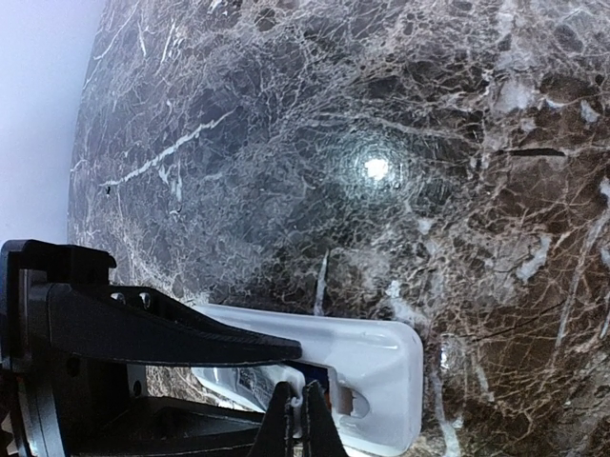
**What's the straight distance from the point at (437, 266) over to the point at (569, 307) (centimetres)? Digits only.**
4.5

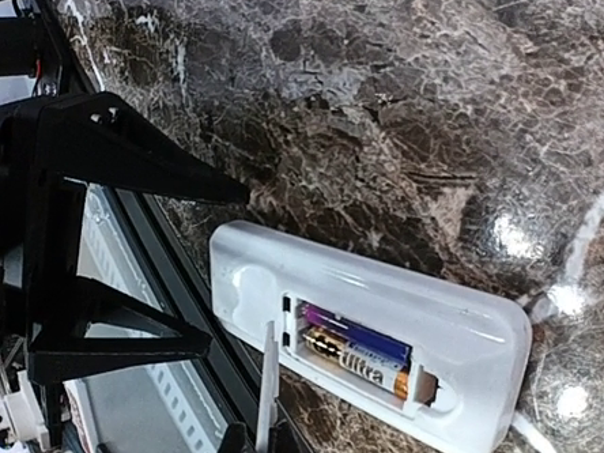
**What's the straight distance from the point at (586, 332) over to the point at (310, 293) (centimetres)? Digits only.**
8.3

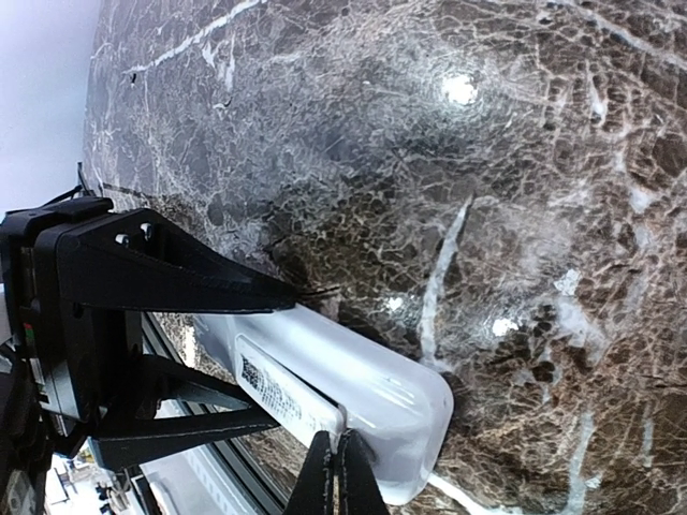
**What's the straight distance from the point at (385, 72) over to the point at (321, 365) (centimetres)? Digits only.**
8.7

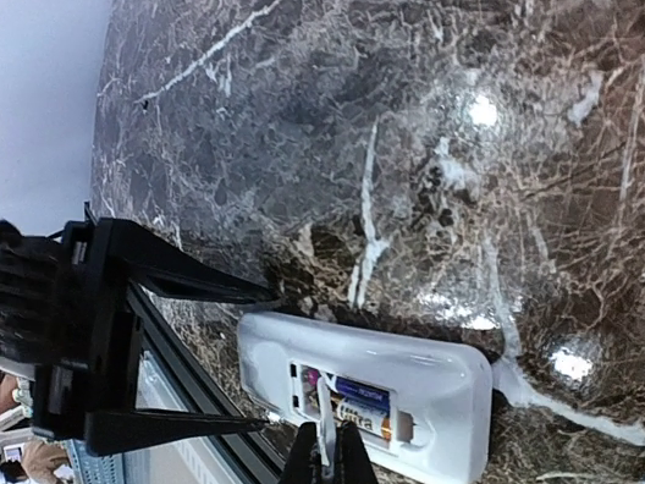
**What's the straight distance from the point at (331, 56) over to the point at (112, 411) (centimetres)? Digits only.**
17.5

